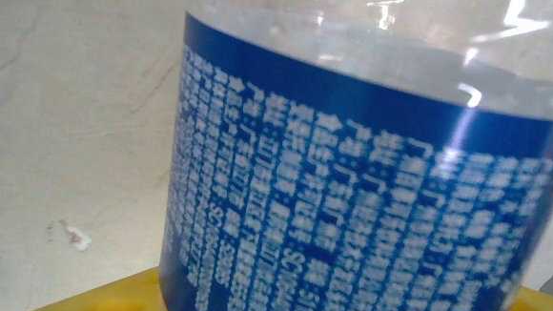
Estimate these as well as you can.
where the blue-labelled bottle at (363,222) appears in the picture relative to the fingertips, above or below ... above
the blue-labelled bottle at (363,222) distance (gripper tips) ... 5 cm
